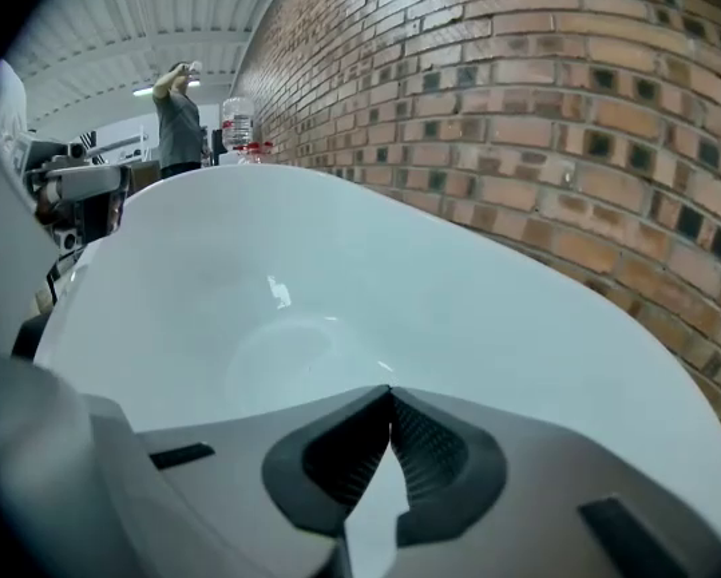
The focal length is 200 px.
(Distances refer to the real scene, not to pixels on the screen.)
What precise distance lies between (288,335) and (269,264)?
0.271 metres

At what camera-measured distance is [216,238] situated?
64.4 centimetres

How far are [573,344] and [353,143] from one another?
77.5 centimetres

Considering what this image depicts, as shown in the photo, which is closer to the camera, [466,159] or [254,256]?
[466,159]

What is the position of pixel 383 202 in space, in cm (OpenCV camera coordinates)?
(5.8, -23.6, 52.3)

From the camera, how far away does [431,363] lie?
0.457 meters

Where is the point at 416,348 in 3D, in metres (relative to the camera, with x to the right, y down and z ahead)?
(0.141, 0.153, 0.487)

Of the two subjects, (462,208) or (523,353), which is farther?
(462,208)

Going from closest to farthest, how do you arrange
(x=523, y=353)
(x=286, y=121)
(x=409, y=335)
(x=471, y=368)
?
(x=523, y=353)
(x=471, y=368)
(x=409, y=335)
(x=286, y=121)

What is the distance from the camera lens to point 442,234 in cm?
39.3

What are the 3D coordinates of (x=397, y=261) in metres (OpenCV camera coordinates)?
(0.093, -0.069, 0.497)

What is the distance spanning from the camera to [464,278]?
0.364 m

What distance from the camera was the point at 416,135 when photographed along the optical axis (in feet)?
1.329

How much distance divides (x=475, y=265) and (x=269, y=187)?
74.3cm

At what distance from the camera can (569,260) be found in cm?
23.6

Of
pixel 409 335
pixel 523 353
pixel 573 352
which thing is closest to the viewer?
pixel 573 352

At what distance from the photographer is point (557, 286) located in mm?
231

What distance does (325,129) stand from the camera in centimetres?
68.7

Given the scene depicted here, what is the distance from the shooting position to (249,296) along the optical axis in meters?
0.707

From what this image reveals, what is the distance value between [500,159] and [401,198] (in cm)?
27.0

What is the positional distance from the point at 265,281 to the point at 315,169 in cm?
54.3

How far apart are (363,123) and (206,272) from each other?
2.326 feet
